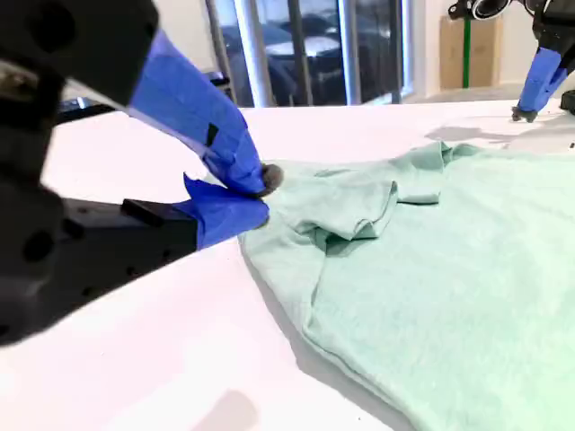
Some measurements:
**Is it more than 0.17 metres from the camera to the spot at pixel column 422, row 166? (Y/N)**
N

